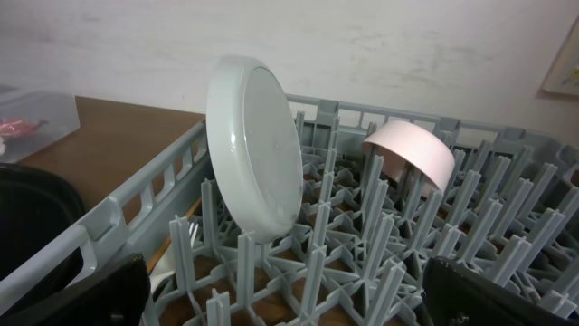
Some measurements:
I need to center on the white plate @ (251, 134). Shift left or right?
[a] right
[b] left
[b]
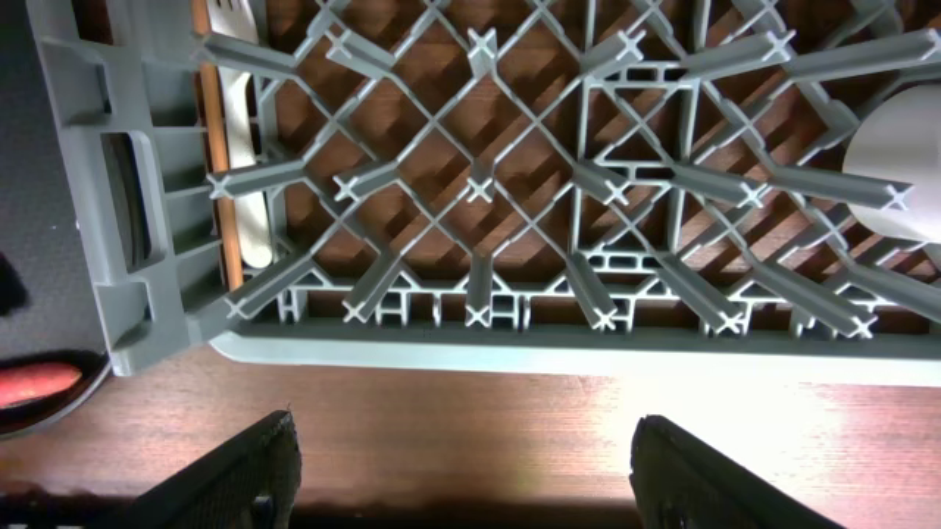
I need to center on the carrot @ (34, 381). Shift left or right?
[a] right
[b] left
[b]
